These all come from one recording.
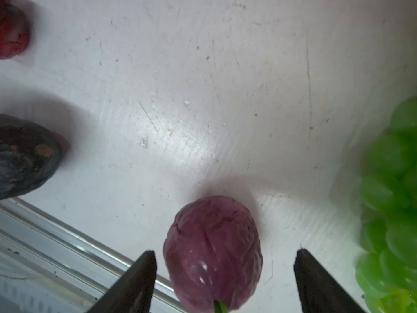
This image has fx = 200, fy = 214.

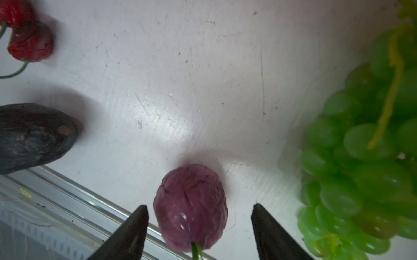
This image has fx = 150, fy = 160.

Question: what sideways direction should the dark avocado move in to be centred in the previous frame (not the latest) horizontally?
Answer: Right.

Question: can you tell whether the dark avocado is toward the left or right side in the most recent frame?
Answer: Left.

